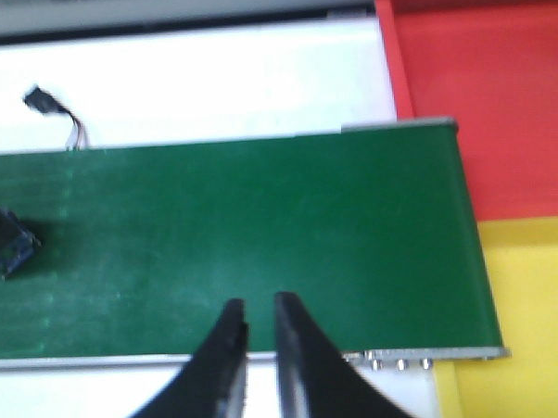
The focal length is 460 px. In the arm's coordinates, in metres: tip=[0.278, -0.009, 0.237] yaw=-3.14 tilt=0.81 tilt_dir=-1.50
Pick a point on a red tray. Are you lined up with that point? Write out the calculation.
Red tray: pixel (472, 59)
Spot straight below the gripper: (269, 332)
Offset right in the image ≈ 0.170 m
Offset up in the image ≈ 0.273 m
Image right, in the arm's axes = (cos(yaw), sin(yaw)) = (cos(-3.14), sin(-3.14)) = (-1.000, -0.002)
Image up, in the arm's axes = (-sin(yaw), cos(yaw)) = (0.002, -1.000)
Move = offset right × image right + offset up × image up = 0.170 × (-1.000, -0.002) + 0.273 × (0.002, -1.000) = (-0.169, -0.273) m
New position = tip + move = (0.278, -0.009) + (-0.169, -0.273) = (0.109, -0.282) m
Length of the move = √((-0.169)² + (-0.273)²) = 0.321 m
Lined up (within 0.02 m)? 0.321 ≥ 0.02, so no
